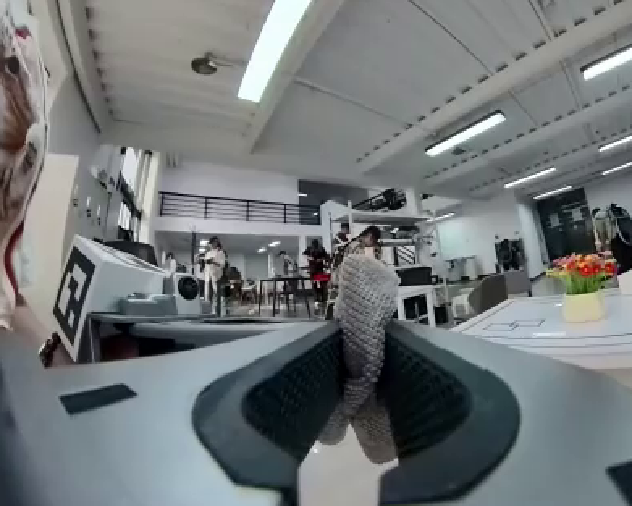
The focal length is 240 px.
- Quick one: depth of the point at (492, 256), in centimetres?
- 459.7 centimetres
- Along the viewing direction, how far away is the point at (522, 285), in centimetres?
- 220.3 centimetres
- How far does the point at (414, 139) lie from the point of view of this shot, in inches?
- 118.3 inches
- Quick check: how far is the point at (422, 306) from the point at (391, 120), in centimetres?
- 253.9 centimetres
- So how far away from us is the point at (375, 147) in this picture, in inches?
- 143.1 inches
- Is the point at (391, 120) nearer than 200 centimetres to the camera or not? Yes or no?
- no
